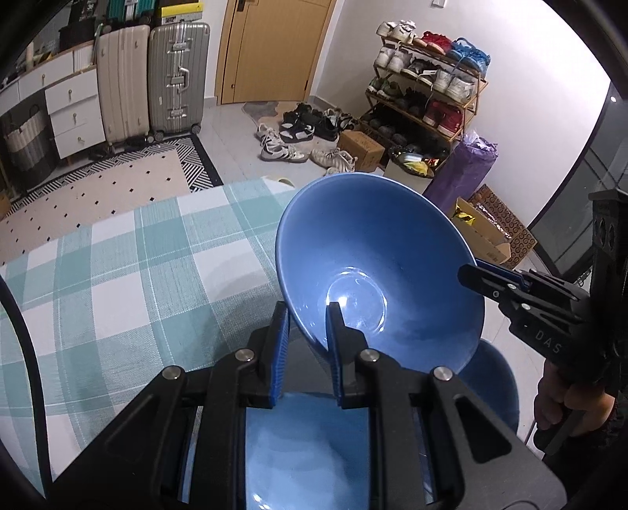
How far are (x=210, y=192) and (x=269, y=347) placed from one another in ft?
1.07

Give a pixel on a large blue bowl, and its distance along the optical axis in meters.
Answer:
[376, 274], 0.205 meters

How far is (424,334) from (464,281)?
2.09 inches

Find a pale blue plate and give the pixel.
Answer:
(306,447)

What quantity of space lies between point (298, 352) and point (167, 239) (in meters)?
0.22

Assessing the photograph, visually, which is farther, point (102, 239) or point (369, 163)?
point (369, 163)

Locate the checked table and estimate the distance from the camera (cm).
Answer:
(117, 274), 22.7 cm

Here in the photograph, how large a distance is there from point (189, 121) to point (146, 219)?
4.276ft

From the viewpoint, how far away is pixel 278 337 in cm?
8.7

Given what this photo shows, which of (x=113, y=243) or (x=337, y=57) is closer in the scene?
(x=113, y=243)

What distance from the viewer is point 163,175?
3.349ft

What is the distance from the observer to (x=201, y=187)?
1.02m

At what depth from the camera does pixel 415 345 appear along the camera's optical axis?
163 mm

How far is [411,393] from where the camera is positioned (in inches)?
2.40

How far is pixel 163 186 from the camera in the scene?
3.192 feet

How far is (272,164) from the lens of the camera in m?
1.26

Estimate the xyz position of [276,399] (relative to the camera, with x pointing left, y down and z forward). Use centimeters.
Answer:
(1.0, 4.9, 6.5)

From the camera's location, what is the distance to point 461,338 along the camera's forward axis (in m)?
0.14

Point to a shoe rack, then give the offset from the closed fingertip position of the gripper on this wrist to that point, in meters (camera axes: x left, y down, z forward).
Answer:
[427, 102], offset (-0.695, -0.859, 0.940)

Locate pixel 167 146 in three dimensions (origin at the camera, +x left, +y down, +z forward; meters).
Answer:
(0.840, -0.601, 1.190)

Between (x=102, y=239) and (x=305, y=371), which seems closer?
(x=305, y=371)
